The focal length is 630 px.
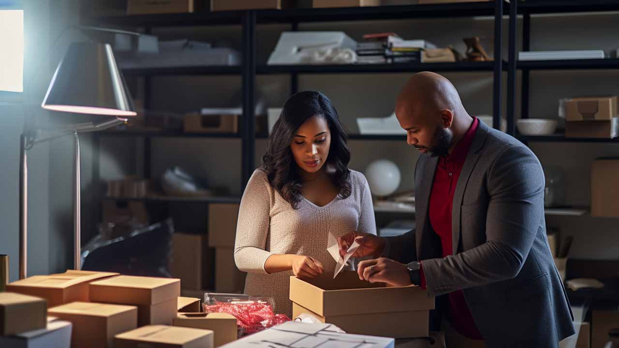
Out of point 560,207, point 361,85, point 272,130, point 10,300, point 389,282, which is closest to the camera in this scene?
point 10,300

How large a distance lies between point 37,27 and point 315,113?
1.99m

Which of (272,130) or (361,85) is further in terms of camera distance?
(361,85)

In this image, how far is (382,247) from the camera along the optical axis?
201 centimetres

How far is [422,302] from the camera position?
5.32 feet

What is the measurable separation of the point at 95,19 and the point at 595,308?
3.31 metres

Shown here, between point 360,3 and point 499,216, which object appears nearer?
point 499,216

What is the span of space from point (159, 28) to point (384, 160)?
1801 millimetres

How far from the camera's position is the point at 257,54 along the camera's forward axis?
413cm

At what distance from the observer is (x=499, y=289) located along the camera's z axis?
5.90ft

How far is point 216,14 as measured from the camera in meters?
3.69

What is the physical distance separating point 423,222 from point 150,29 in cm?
292

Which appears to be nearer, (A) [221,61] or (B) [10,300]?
(B) [10,300]

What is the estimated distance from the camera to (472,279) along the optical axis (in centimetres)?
167

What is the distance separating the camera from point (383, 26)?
12.9 feet

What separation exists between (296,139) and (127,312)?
99 centimetres

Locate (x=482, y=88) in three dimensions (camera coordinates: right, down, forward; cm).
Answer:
(103, -51, 377)

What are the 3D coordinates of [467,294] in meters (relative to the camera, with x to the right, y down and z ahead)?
(0.46, 0.35, 1.82)

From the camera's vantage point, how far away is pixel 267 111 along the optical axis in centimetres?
389

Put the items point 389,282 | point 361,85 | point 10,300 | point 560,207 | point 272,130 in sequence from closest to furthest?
point 10,300 → point 389,282 → point 272,130 → point 560,207 → point 361,85

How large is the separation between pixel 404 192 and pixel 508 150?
6.33ft

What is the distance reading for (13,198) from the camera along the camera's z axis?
3.10 metres

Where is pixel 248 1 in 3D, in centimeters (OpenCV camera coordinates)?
(-35, -98, 360)
